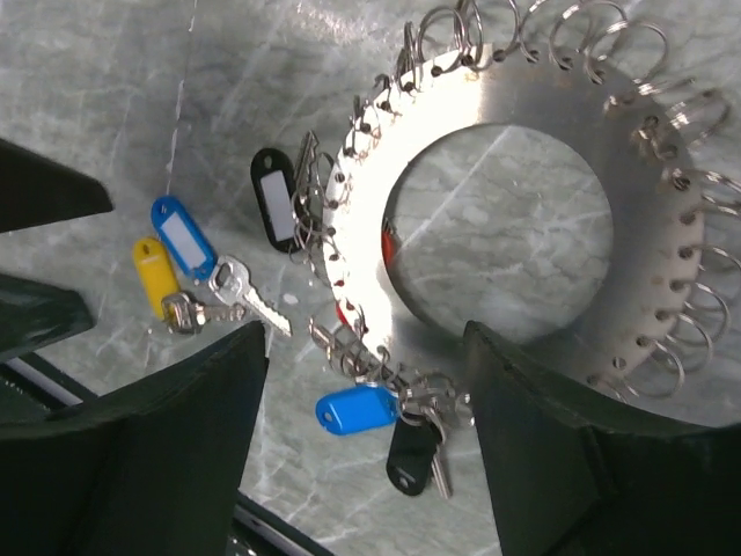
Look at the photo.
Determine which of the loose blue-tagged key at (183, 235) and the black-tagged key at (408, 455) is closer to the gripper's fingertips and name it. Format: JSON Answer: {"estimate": "black-tagged key"}
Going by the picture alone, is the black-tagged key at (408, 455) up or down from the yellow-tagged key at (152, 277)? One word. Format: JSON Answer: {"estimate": "down"}
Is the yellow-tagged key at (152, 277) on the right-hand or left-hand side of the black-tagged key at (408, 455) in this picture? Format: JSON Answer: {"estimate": "left"}
